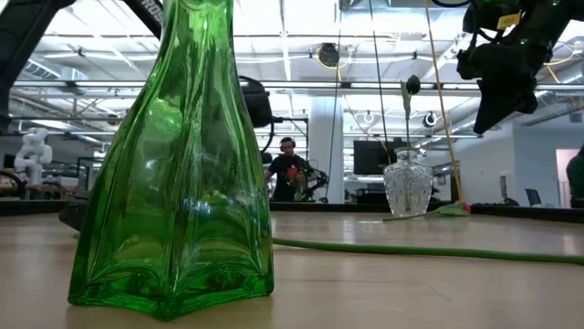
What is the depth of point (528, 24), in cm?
43.0
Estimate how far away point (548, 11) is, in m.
0.417
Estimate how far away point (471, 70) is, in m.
0.495
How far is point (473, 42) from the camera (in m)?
0.465
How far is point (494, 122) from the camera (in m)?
0.457
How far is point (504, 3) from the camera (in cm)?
44.3
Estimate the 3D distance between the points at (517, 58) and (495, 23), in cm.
12.3
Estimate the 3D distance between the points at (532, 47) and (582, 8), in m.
0.076
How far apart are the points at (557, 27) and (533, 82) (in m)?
0.076
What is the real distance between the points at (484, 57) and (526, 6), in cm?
15.2
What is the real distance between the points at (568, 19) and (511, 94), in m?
0.127
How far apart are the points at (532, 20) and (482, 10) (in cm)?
6.8
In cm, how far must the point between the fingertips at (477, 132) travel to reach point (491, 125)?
2.0
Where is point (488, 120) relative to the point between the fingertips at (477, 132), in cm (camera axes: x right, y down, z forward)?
0.6, -1.6, -1.7
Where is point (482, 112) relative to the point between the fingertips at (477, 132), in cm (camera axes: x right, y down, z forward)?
0.1, -2.9, -1.0
